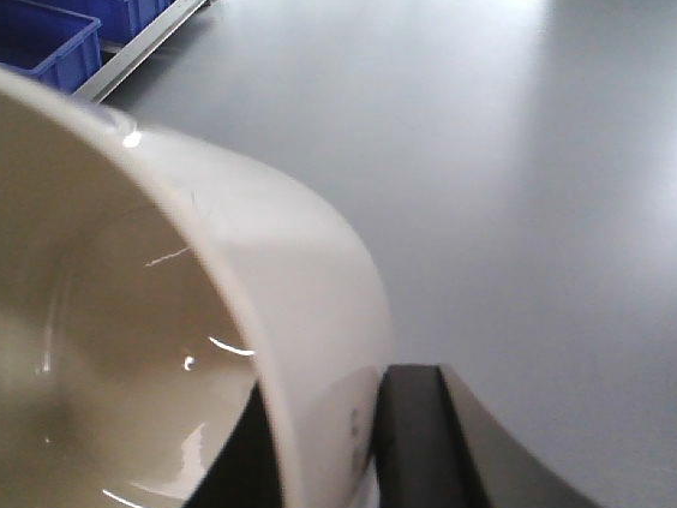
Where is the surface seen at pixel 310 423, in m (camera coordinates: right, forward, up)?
(-0.004, 0.079, -0.023)

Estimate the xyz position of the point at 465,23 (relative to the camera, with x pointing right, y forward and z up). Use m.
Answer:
(0.505, 2.356, 0.921)

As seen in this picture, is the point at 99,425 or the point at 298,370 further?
the point at 99,425

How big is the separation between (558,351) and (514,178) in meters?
0.611

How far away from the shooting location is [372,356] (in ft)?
0.354

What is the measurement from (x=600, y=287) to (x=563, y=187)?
14.69 inches

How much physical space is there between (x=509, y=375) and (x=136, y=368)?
1161 mm

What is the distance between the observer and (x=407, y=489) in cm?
8.5

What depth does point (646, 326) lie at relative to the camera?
131.7cm

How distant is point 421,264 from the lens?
4.769ft

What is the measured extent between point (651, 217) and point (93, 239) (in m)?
1.656

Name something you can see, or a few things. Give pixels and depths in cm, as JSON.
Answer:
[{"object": "grey floor", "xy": [546, 219], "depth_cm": 157.2}, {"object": "white bin", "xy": [151, 280], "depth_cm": 15.7}]

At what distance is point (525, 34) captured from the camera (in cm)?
229.3

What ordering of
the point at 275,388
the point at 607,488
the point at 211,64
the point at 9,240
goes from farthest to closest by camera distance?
the point at 211,64 > the point at 607,488 > the point at 9,240 > the point at 275,388

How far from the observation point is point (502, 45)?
7.377ft

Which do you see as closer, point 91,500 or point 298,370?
point 298,370

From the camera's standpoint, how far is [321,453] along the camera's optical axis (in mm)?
81

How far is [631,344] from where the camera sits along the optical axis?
1.283 m
